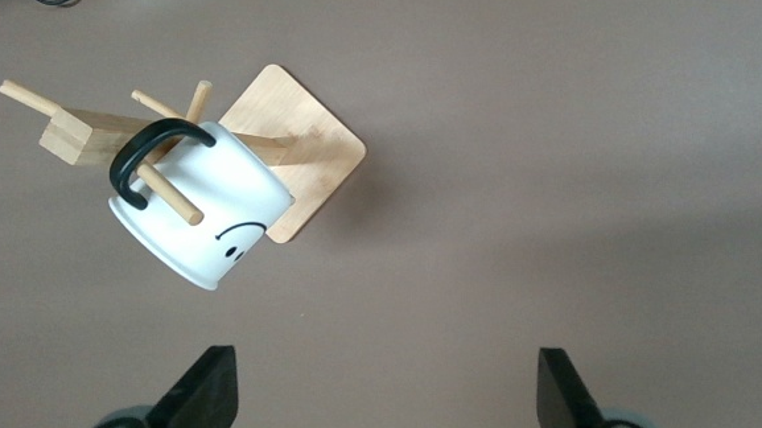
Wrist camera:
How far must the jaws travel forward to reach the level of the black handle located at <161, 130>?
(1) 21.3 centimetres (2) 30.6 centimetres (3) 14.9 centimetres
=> (3)
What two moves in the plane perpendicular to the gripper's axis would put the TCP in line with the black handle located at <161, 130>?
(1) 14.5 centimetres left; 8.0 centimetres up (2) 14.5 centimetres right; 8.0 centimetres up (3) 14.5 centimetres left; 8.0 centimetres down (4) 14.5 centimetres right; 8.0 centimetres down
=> (1)
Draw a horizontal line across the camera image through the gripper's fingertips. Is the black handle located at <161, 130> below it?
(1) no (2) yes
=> (1)
